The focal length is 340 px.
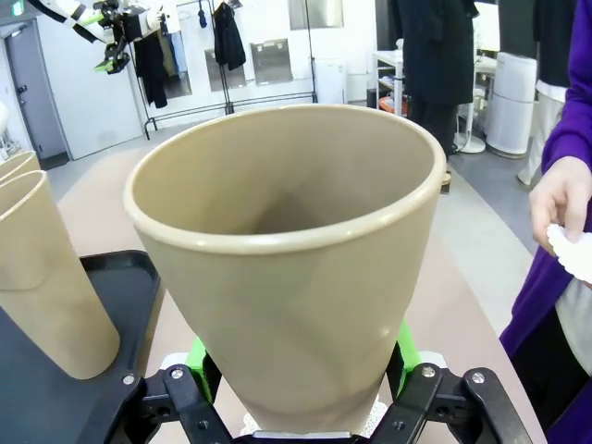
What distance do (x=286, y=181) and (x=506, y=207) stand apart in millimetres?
2150

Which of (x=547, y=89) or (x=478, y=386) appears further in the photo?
(x=547, y=89)

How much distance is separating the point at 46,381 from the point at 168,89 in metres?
3.811

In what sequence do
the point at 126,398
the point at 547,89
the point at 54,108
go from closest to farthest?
the point at 126,398
the point at 547,89
the point at 54,108

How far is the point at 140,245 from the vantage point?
1.209ft

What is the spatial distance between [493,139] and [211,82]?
9.618 ft

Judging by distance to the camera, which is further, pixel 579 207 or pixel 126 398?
pixel 579 207

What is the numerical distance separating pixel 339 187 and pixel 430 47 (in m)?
1.776

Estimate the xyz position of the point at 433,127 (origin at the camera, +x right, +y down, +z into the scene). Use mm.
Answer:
(768, -604, 1805)

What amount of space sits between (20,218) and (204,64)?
3.733 metres

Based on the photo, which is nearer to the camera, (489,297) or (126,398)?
(126,398)

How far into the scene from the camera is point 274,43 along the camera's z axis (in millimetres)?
3254

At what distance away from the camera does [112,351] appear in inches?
9.27

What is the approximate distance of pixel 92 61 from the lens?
294.5 cm

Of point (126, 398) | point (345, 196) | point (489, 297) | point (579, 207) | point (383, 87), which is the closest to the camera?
point (126, 398)

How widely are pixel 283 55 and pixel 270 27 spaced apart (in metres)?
0.359

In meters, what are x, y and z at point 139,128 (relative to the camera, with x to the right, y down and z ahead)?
(-1.921, -1.205, 3.525)

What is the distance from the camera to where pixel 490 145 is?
2.495 meters

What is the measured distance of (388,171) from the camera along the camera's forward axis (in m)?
0.102

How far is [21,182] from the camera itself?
0.187 m

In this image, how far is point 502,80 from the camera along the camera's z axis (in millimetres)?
2109

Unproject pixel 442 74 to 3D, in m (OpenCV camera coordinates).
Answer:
(0.742, -0.823, 1.539)

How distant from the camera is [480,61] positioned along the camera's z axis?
2.393 metres
